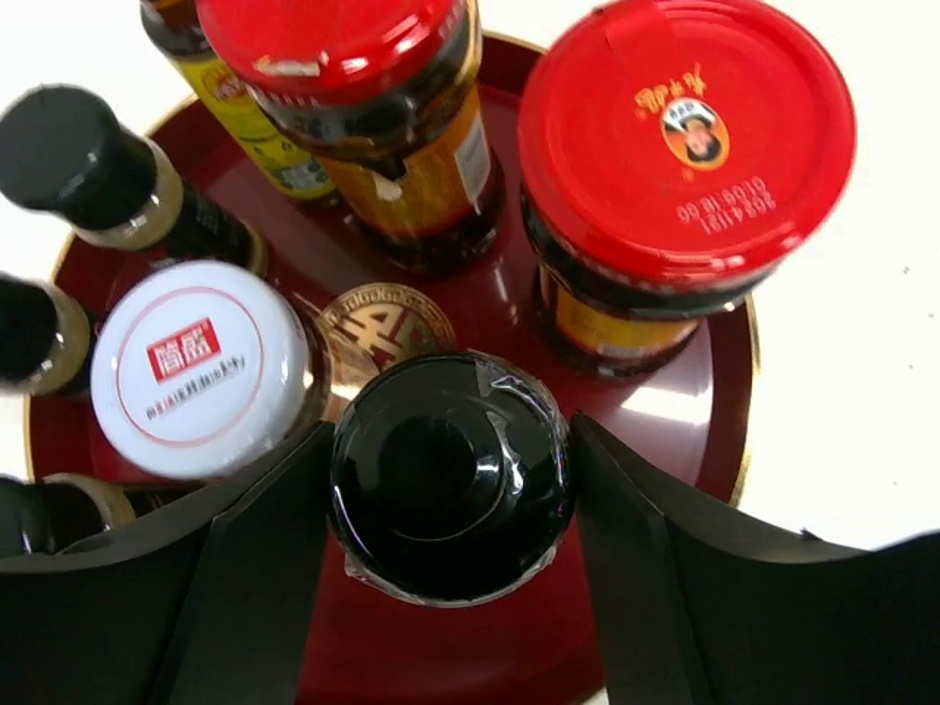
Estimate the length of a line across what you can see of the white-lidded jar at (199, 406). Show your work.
True span ≈ 5.9 cm
Endpoints: (153, 473), (278, 294)
Span in the image = sqrt((278 - 153)^2 + (473 - 294)^2) = 218 px
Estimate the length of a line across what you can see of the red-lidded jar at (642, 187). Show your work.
True span ≈ 6.1 cm
Endpoints: (524, 194), (848, 175)
Span in the image = sqrt((848 - 524)^2 + (194 - 175)^2) = 325 px
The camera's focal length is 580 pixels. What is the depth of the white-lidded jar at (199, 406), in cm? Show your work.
Distance = focal length * true span / span in the image = 580 * 5.9 / 218 = 15.7 cm
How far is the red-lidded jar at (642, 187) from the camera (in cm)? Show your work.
Distance = focal length * true span / span in the image = 580 * 6.1 / 325 = 10.9 cm
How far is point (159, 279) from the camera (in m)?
0.17
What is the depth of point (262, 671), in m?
0.10
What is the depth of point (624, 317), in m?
0.14
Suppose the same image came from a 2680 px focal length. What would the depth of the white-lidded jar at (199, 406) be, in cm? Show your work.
Distance = focal length * true span / span in the image = 2680 * 5.9 / 218 = 72.5 cm
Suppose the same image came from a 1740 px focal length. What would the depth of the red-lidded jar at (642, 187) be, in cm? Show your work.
Distance = focal length * true span / span in the image = 1740 * 6.1 / 325 = 32.7 cm
